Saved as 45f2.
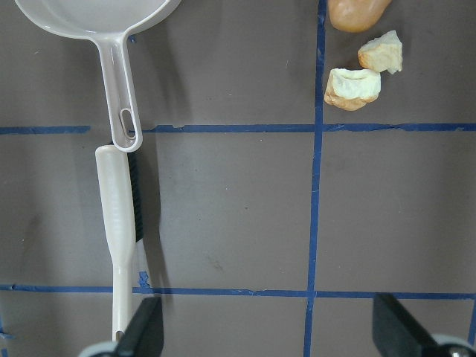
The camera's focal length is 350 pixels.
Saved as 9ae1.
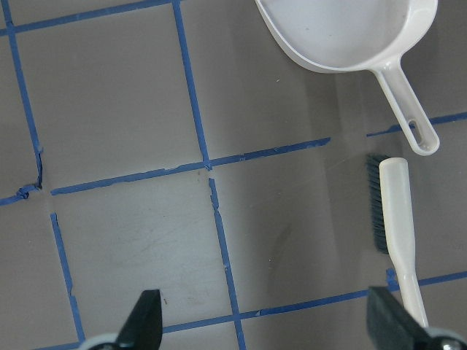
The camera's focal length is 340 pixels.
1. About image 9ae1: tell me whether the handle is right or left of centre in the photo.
right
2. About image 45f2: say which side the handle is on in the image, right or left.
left
